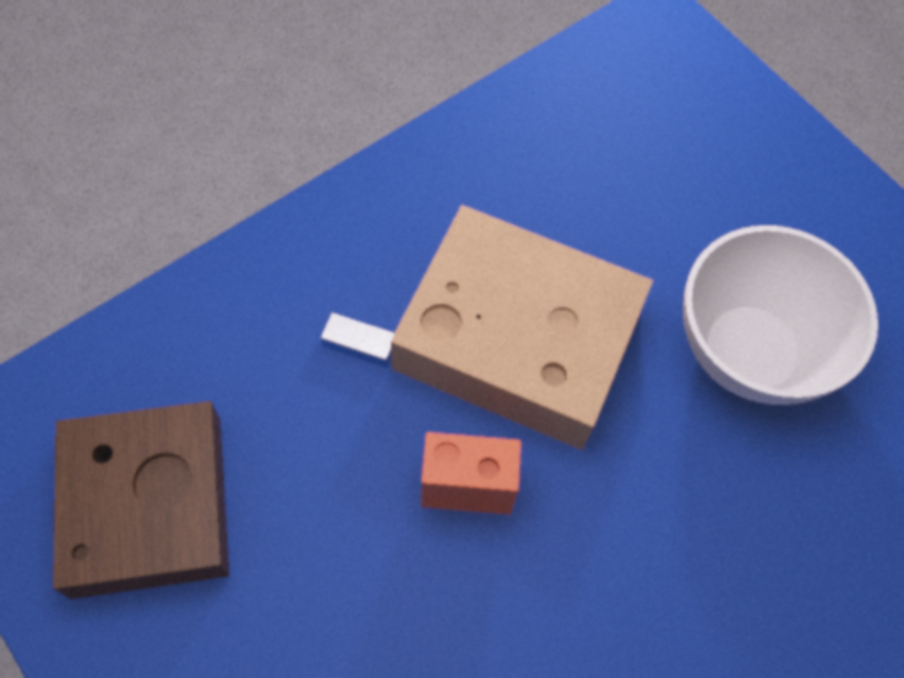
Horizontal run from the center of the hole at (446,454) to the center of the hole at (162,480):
22.0 centimetres
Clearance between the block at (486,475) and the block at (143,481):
15.7 centimetres
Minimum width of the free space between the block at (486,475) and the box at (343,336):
8.9 centimetres
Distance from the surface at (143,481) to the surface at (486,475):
26.8 centimetres
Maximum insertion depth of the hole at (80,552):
0.8 centimetres
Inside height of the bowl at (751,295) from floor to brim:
7.6 centimetres
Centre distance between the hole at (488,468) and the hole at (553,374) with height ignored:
9.9 centimetres
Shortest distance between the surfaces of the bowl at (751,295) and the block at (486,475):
16.2 centimetres
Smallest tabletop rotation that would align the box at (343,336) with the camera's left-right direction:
19 deg
